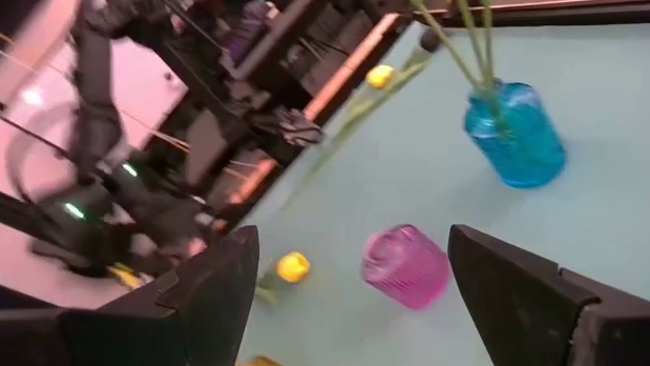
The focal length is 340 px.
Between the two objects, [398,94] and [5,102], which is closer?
[398,94]

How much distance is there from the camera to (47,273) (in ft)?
9.506

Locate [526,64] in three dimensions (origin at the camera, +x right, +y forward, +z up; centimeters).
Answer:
(24.8, 41.2, 14.5)

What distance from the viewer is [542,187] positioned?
12.54 inches

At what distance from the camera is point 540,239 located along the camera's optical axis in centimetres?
29.5

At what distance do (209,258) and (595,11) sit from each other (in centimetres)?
47.6

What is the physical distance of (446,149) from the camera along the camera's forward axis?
0.430 meters

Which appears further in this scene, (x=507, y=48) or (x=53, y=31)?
(x=53, y=31)

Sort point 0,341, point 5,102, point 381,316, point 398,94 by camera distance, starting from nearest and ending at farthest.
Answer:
point 0,341 < point 381,316 < point 398,94 < point 5,102

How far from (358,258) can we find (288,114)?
49.0 centimetres

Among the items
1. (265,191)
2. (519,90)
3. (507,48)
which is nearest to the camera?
(519,90)

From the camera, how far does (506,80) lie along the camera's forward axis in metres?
0.422

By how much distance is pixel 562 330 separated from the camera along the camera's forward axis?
0.062m

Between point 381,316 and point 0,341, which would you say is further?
point 381,316

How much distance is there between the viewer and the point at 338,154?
0.604 m

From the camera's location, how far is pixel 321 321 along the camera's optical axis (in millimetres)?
417

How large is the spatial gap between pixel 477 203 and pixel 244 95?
796 mm

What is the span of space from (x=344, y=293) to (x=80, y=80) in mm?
459

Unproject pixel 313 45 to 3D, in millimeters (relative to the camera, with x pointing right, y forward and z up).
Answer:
(-117, 3450, 1394)

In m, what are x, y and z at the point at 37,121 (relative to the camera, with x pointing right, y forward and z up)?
(-2.297, 2.709, 0.490)

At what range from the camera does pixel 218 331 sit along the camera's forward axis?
7.5 cm

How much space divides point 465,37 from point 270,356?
1.809 feet

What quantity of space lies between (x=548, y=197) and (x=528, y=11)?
282mm
